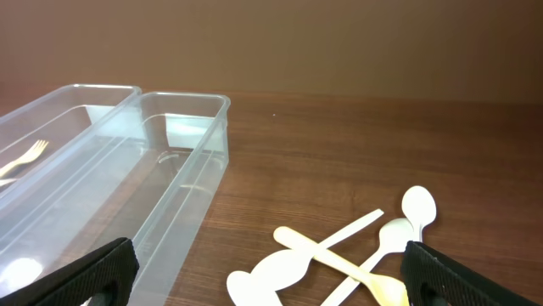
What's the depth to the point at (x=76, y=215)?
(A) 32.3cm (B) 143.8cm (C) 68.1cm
(A)
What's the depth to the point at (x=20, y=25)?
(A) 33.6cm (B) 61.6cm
(B)
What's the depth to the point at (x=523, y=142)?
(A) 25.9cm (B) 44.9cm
(B)
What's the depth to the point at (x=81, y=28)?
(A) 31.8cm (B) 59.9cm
(B)
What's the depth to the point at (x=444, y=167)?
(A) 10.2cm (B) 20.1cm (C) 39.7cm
(C)
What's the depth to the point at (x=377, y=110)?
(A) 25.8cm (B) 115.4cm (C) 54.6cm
(C)
